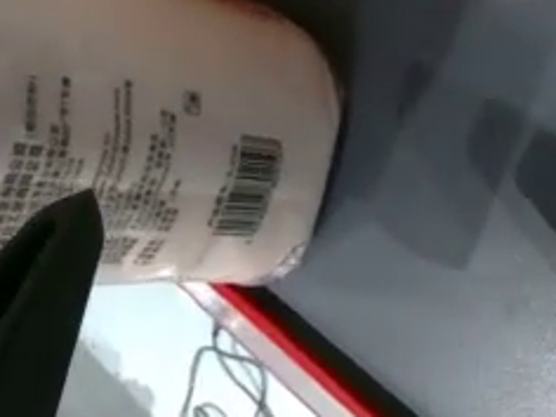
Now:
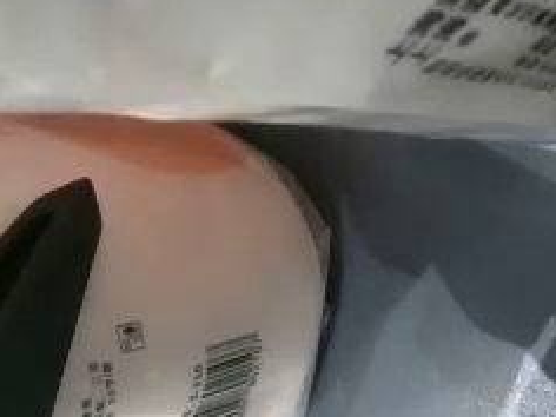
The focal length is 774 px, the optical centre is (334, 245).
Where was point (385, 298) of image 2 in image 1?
[381, 145]
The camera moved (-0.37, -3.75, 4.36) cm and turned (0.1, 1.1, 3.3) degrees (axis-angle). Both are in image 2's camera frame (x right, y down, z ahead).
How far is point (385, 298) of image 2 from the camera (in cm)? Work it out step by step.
Match in image 1: (381, 145)
Lens distortion: small
With the camera's turn undone = (381, 145) rotated by (-0.1, -1.1, -3.3) degrees = (360, 144)
Parallax in y = 144 - 298 = -154 px
Pixels from centre = 144 - 245 = -101 px
Depth = (focal length * move down - pixels from centre * move ahead) / parallax = (774 * (-3.75) - (-101) * 4.36) / (-154) = (-2902.5 - (-440.36)) / (-154) = -2462.14 / (-154) = 16.0 cm
